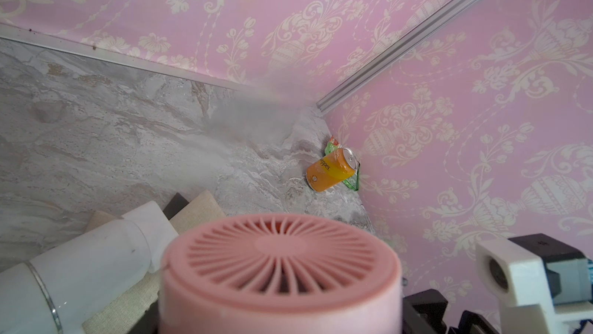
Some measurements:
Input: Does nudging the white hair dryer located at (23, 313) on its right side, as the camera sees it, move it farther or closer, relative to the pink hair dryer located at (298, 268)?
Output: farther
Input: If a scanner moves across this frame left to right, which of the white hair dryer located at (23, 313) or the pink hair dryer located at (298, 268) gets scanned earlier?
Output: the white hair dryer
Input: If a ripple spread out evenly in all directions from the camera, which object would it pass first, the pink hair dryer located at (298, 268) or the white hair dryer located at (23, 313)?
Output: the pink hair dryer
Input: In a nearest-first ordering of the white hair dryer located at (23, 313) and the pink hair dryer located at (298, 268) by distance from the camera, would placing the pink hair dryer located at (298, 268) first be wrong or correct?
Output: correct
